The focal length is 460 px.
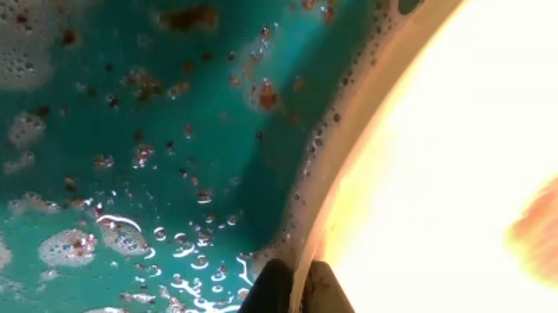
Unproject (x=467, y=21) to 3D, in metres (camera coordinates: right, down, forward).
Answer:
(0.032, -0.023, 0.074)

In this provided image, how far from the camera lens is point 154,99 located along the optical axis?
0.246 feet

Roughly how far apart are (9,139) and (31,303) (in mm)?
40

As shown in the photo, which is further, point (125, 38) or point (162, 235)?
point (162, 235)

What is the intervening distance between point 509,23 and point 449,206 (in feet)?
0.139

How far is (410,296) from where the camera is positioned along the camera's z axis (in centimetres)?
11.6

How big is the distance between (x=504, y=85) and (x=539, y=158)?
0.024 m

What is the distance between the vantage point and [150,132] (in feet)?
0.257

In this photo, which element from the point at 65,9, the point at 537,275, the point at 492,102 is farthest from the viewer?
the point at 537,275

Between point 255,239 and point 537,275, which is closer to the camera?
point 255,239

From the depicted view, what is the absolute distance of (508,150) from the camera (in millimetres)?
93

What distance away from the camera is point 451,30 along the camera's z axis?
0.074 meters

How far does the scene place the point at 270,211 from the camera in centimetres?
9.5

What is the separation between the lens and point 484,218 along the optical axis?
0.345ft

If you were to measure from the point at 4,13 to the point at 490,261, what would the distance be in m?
0.115

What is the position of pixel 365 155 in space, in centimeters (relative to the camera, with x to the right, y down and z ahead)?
(1.7, 0.0, 8.7)

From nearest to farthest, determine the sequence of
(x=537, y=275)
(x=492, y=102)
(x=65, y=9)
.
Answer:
1. (x=65, y=9)
2. (x=492, y=102)
3. (x=537, y=275)

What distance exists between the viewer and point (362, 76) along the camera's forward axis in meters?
0.080

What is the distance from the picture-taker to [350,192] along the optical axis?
0.091 meters

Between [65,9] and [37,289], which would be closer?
[65,9]

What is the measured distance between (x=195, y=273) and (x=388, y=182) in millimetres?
46

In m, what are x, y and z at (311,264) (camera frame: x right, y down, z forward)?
(0.006, 0.021, 0.090)
